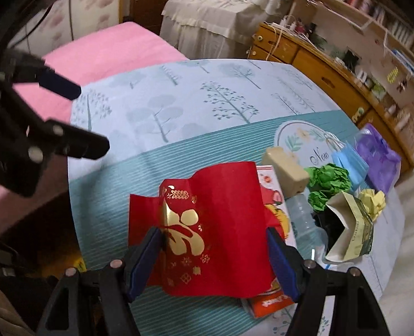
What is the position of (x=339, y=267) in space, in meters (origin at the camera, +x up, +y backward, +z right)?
(-0.130, -0.150, 0.181)

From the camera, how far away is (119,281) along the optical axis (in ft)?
0.196

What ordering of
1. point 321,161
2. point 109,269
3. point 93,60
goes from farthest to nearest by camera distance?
point 93,60 → point 321,161 → point 109,269

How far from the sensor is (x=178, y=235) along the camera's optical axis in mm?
109

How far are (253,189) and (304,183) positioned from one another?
0.282 ft

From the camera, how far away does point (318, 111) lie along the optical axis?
0.333m

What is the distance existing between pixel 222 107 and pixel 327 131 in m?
0.214

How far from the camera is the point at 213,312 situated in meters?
0.118

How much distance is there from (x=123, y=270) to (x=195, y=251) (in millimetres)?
52

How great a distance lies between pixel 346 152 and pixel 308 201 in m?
0.133

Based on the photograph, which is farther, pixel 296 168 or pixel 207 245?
pixel 296 168

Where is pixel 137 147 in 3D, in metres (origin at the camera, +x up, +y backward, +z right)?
(0.027, -0.201, -0.086)

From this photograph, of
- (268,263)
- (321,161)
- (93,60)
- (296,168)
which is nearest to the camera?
(268,263)

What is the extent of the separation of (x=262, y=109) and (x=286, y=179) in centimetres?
16.5

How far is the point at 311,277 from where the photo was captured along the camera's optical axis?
55 millimetres

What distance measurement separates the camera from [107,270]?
0.062m

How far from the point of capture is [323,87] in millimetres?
662

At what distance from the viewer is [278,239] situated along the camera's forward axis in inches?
3.59

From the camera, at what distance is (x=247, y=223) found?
101mm

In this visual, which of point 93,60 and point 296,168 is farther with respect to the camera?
point 93,60

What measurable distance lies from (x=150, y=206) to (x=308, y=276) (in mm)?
140

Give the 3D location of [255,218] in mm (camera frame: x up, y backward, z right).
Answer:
(-32, -103, 31)

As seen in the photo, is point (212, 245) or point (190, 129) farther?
point (190, 129)
